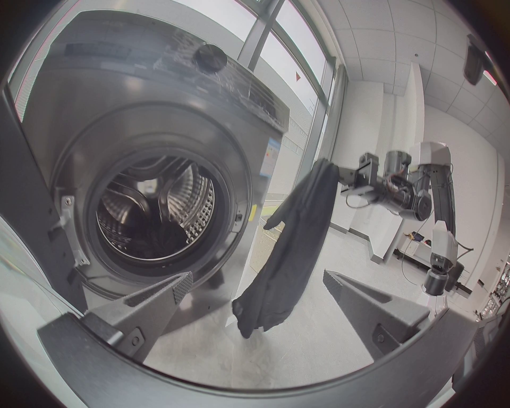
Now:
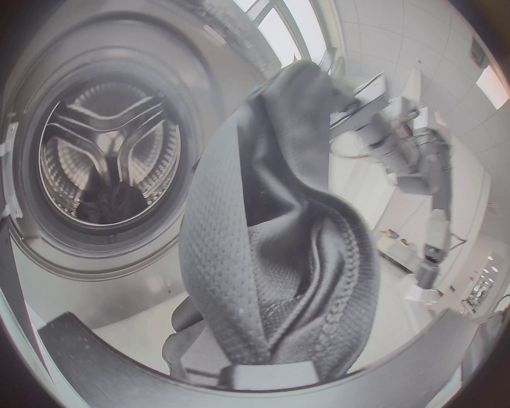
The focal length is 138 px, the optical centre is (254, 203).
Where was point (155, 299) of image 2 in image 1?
[195, 315]
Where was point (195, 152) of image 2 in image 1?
[230, 200]
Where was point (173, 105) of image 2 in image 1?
[212, 170]
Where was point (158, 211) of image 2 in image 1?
[202, 244]
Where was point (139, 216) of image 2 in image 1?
[186, 249]
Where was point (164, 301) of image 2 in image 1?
[203, 316]
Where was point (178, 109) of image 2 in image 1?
[215, 173]
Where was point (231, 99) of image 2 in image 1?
[253, 153]
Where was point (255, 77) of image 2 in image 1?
[269, 129]
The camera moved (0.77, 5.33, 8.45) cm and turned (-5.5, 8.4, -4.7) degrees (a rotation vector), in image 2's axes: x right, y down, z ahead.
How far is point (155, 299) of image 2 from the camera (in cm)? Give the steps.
Match in image 1: (195, 315)
Lens distortion: too large to triangulate
Depth by eye ≈ 33.2 cm
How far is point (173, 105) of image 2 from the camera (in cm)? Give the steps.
Match in image 1: (212, 170)
Lens distortion: too large to triangulate
Depth by eye ≈ 17.2 cm
